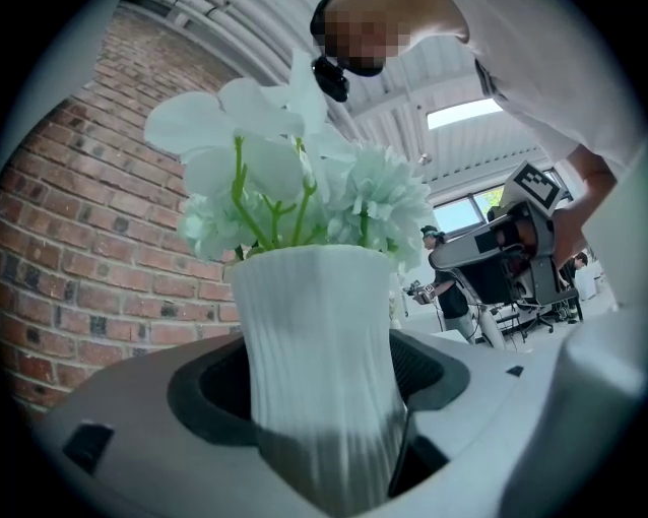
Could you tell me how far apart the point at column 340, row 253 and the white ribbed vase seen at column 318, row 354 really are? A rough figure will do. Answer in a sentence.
The distance of the point at column 340, row 253 from the white ribbed vase seen at column 318, row 354 is about 4 cm.
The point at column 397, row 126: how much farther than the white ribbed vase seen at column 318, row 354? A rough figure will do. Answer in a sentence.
In this image, the point at column 397, row 126 is behind the white ribbed vase seen at column 318, row 354 by roughly 147 cm.
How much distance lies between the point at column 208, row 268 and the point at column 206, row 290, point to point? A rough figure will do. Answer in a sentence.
The distance from the point at column 208, row 268 to the point at column 206, row 290 is 6 cm.
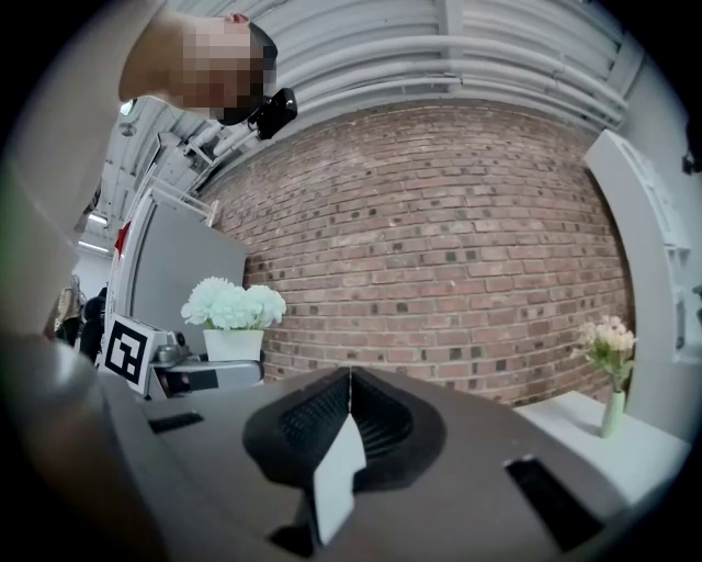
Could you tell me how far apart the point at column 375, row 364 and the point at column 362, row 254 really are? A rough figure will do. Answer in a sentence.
The distance of the point at column 375, row 364 from the point at column 362, row 254 is about 43 cm.
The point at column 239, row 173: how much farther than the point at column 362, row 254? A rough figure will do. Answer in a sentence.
In this image, the point at column 239, row 173 is behind the point at column 362, row 254 by roughly 52 cm.
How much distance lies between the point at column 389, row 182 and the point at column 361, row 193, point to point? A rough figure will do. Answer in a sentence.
The distance from the point at column 389, row 182 to the point at column 361, row 193 is 14 cm.
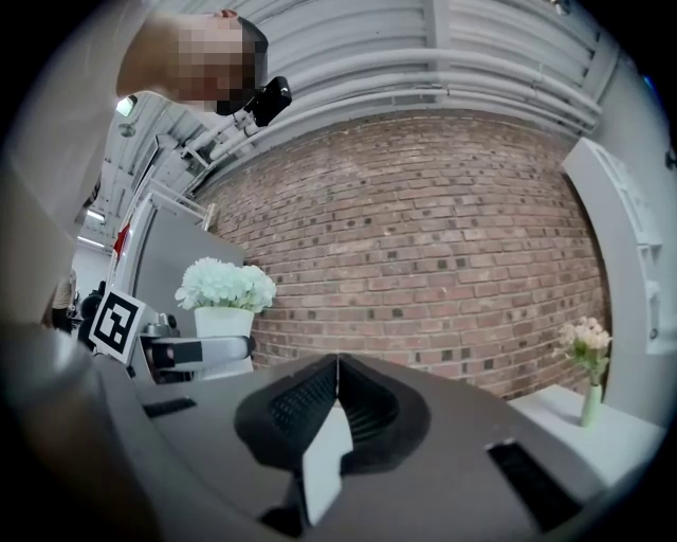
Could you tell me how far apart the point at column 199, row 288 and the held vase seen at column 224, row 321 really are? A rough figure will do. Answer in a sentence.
The distance of the point at column 199, row 288 from the held vase seen at column 224, row 321 is about 4 cm.
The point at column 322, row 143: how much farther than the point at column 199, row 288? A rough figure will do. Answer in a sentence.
In this image, the point at column 322, row 143 is behind the point at column 199, row 288 by roughly 84 cm.
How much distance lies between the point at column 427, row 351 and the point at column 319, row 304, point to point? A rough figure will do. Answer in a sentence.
The distance from the point at column 427, row 351 to the point at column 319, row 304 is 48 cm.
